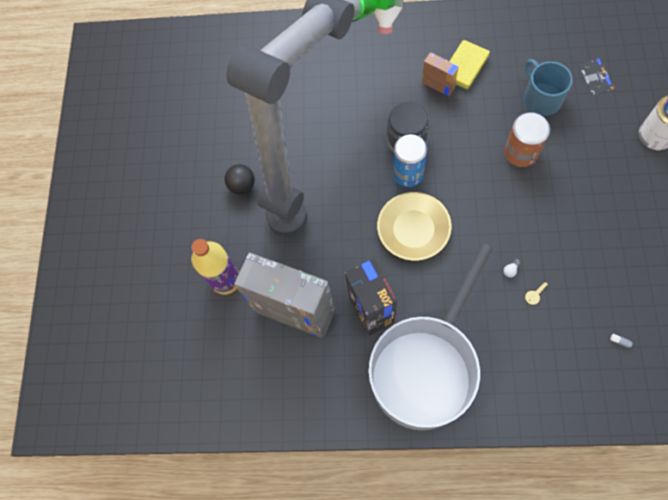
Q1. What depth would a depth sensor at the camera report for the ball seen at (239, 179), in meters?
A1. 1.39

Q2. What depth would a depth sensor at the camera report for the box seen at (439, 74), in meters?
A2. 1.44

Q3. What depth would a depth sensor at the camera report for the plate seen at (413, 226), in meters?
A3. 1.39

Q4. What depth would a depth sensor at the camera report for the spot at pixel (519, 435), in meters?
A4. 1.23

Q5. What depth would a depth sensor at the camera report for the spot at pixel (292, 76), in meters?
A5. 1.54

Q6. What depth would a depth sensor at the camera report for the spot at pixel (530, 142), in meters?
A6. 1.32

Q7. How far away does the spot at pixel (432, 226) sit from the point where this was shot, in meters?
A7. 1.39

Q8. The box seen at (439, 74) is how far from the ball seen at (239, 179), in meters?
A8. 0.50

